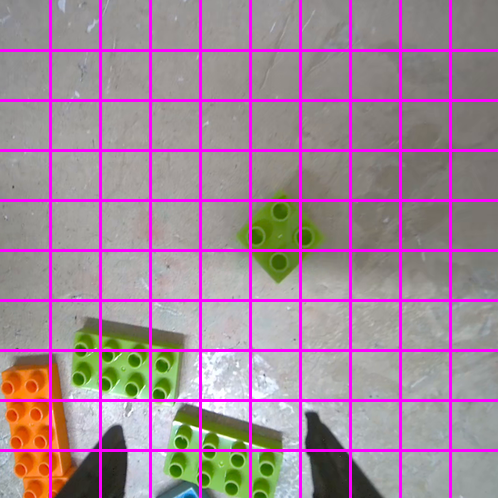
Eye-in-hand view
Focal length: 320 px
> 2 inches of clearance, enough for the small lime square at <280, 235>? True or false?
True.
